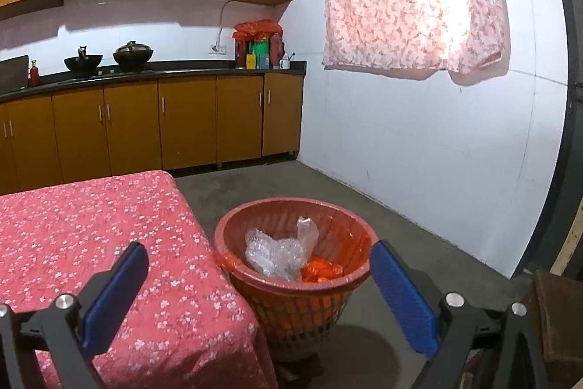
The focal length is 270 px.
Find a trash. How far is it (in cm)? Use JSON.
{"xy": [274, 258], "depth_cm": 42.8}
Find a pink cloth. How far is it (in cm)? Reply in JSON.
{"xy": [189, 336], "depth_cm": 23.9}
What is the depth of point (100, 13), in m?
1.650
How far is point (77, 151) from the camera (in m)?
1.492
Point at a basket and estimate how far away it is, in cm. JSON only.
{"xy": [296, 314], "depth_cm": 35.8}
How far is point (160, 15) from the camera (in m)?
1.905
